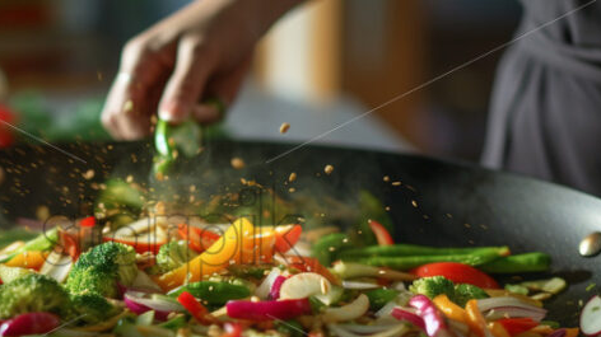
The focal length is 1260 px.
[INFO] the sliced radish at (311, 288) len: 0.029 m
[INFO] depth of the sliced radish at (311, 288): 0.602 m
